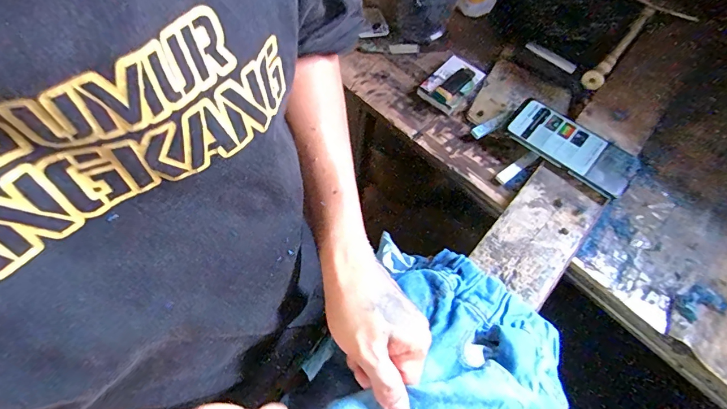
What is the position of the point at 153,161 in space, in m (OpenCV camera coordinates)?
(-0.093, -0.019, 0.178)

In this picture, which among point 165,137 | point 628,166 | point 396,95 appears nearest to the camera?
point 165,137

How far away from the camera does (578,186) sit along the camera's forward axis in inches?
20.12

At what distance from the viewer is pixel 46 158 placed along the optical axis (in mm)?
150

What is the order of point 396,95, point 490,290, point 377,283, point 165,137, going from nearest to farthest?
point 165,137 → point 377,283 → point 490,290 → point 396,95

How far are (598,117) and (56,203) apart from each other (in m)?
0.617

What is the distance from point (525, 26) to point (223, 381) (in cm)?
79.2

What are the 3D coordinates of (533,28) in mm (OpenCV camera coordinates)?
(325, -335, 765)

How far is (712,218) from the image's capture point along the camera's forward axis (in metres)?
0.553

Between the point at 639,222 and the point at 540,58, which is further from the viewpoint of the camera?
the point at 540,58

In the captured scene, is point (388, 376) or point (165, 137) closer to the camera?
point (165, 137)

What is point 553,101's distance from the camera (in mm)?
603

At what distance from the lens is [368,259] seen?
0.333 metres

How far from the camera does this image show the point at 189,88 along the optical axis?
0.166m

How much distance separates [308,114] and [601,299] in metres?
0.472

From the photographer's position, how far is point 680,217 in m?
0.543

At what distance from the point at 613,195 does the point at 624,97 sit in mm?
232

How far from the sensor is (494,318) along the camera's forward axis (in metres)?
0.410

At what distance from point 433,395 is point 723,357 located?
37.6 cm

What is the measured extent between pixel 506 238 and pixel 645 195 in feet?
0.756

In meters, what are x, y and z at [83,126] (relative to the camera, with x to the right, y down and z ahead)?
(-0.100, -0.028, 0.144)

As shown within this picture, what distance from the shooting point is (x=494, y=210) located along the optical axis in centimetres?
53.6

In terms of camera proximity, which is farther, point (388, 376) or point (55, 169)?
point (388, 376)
